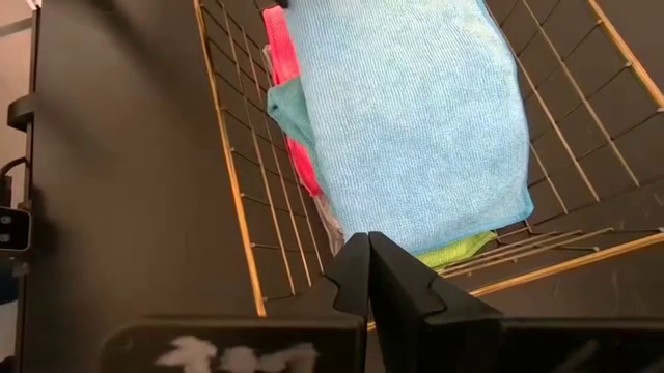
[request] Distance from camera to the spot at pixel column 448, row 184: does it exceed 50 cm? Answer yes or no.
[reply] No
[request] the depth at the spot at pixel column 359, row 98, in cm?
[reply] 22.1 cm
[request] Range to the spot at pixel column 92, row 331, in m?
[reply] 0.299 m
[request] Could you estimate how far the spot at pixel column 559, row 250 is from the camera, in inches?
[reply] 10.2 in
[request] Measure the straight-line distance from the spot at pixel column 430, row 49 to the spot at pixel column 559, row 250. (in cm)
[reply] 18.2 cm
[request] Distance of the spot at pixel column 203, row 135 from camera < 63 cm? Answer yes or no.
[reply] Yes
